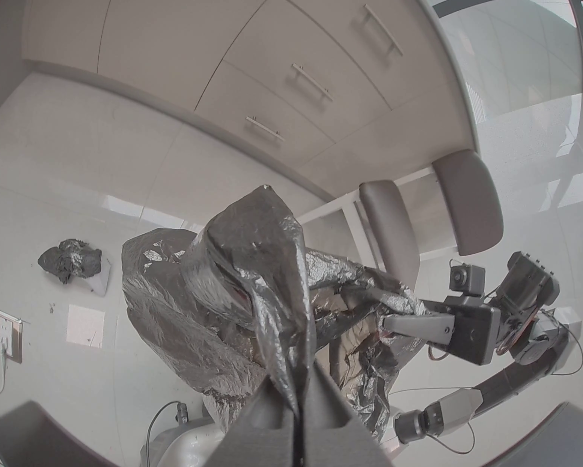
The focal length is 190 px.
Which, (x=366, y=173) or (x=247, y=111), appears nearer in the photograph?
(x=247, y=111)

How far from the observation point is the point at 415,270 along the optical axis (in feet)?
1.922

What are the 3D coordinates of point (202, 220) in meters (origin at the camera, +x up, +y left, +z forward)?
(0.046, 0.294, 0.617)

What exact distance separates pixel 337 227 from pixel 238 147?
0.694 m

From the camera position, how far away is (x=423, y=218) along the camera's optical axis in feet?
3.447

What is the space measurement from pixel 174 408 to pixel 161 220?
0.566m

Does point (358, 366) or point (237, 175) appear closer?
point (358, 366)

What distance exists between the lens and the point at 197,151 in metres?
0.659

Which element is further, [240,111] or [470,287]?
[240,111]

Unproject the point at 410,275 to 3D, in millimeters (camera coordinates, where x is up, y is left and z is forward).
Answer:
(-122, -363, 522)

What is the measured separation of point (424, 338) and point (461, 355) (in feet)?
0.149

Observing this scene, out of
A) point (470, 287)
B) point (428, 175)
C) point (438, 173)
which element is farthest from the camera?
point (428, 175)

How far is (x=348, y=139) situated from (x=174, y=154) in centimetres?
60.7

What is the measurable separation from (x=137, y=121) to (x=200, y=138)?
0.797ft

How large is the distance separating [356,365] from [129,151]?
781 millimetres

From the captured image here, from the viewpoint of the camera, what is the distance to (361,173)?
0.795 meters

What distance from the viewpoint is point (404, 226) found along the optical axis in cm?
60.1

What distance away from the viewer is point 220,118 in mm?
586

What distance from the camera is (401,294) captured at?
0.513 ft

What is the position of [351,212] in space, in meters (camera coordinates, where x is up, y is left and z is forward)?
(0.061, -0.165, 0.525)

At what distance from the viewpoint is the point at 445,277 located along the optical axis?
34.02 inches

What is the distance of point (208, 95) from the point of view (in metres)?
0.502

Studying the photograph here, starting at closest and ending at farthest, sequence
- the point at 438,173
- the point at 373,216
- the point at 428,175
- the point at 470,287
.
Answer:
the point at 470,287 < the point at 373,216 < the point at 438,173 < the point at 428,175
